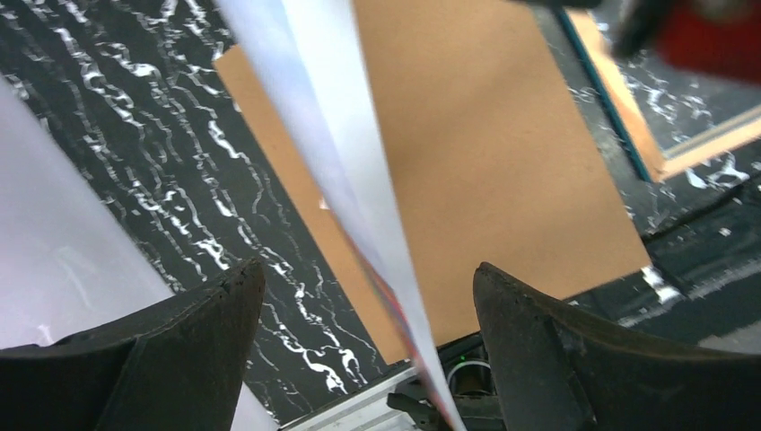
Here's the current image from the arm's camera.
Robot, how far forward along the tool axis is the brown backing board at column 508, row 197 from your fingertips? 0.187 m.
Should the end effector go left or right so it's aligned with the brown backing board at column 508, row 197? Right.
